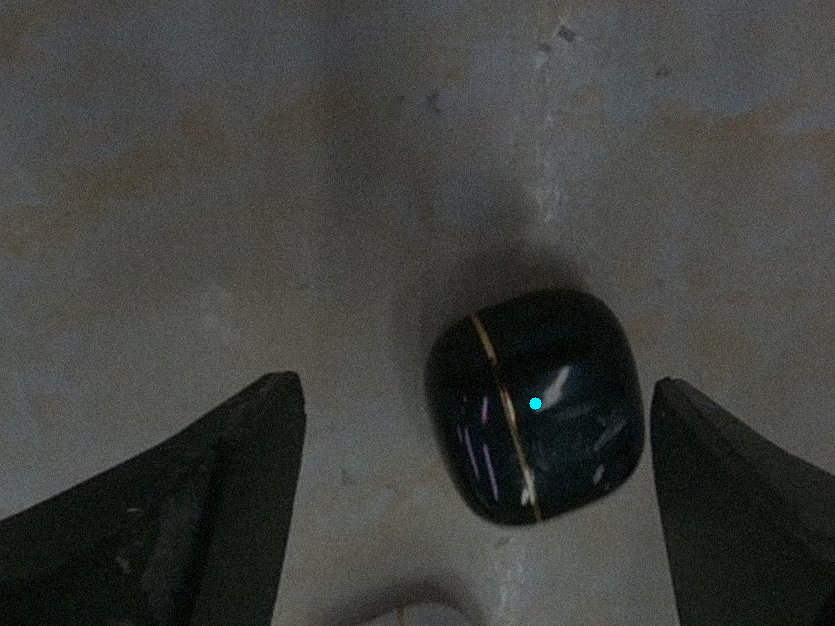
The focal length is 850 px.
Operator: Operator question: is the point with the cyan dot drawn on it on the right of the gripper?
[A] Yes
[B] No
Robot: A
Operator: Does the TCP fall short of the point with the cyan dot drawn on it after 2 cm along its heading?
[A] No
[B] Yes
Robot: A
